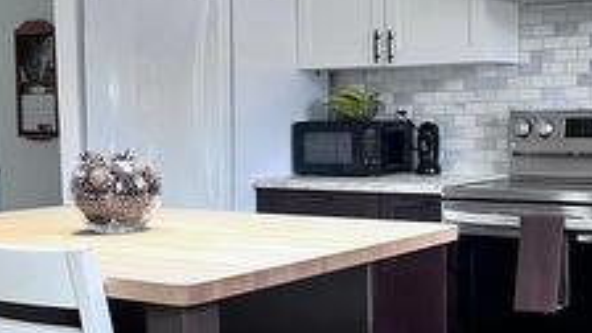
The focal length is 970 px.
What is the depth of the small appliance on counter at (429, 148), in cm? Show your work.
Edges: (428, 121), (429, 175)
Actual size ≈ 23.8 cm
Apparent size = √((429 − 428)² + (175 − 121)²) = 54 px
Distance = focal length × actual size ÷ apparent size = 970 × 23.8 ÷ 54 = 427.5 cm
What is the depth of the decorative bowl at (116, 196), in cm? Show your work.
Edges: (70, 190), (161, 190)
Actual size ≈ 20.0 cm
Apparent size = 161 − 70 = 91 px
Distance = focal length × actual size ÷ apparent size = 970 × 20.0 ÷ 91 = 213.2 cm
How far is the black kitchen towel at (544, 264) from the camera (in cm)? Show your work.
Edges: (541, 213), (541, 314)
Actual size ≈ 34.3 cm
Apparent size = 314 − 213 = 101 px
Distance = focal length × actual size ÷ apparent size = 970 × 34.3 ÷ 101 = 329.4 cm
